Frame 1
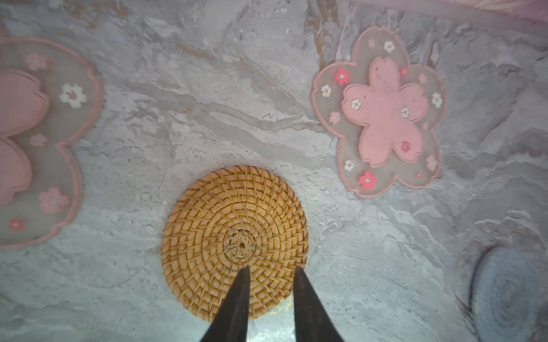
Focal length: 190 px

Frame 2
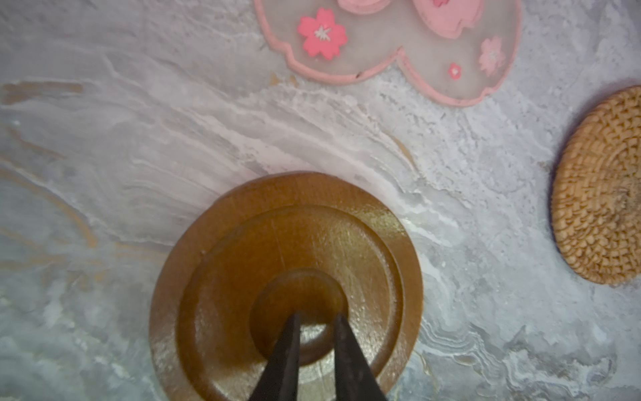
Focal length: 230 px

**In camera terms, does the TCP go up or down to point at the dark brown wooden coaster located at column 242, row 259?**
up

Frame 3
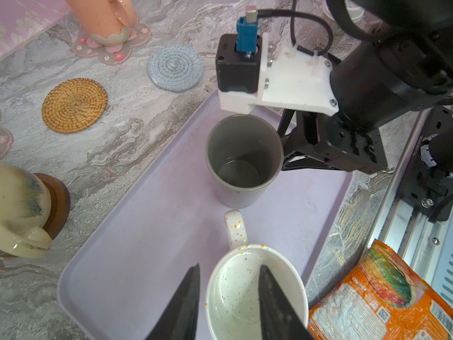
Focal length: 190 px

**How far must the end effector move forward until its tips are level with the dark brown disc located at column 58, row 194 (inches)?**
6.6

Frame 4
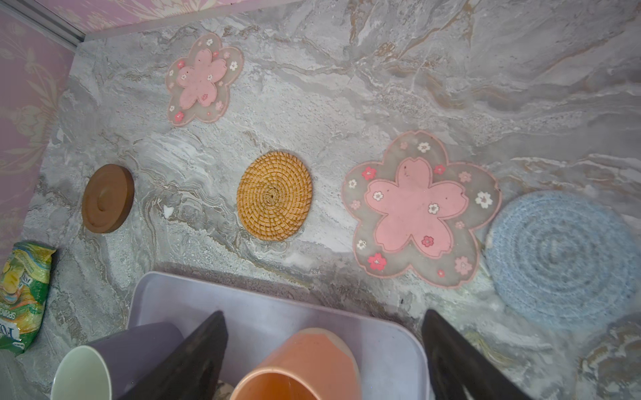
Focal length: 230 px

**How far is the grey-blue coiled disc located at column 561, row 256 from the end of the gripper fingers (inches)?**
9.0

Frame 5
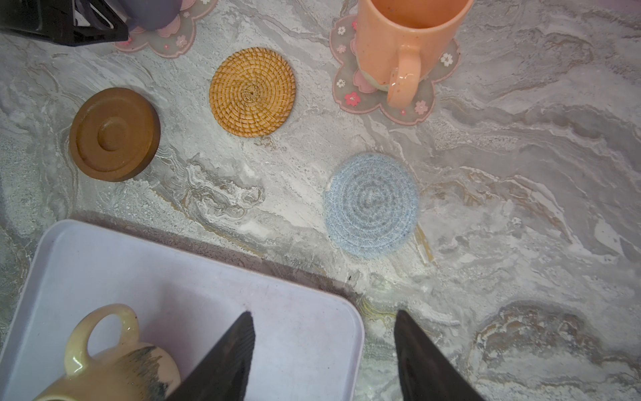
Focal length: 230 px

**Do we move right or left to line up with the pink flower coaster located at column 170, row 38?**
left

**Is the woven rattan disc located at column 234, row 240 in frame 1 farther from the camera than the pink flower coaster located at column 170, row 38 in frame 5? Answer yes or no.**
No

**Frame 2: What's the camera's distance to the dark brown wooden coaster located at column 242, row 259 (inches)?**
3.3

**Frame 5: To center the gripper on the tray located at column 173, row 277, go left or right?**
left

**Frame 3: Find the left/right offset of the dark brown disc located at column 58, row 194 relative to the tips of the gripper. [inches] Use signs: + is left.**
9.8

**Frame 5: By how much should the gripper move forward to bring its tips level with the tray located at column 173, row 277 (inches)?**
5.0

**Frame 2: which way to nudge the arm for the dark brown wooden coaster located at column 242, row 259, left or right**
left

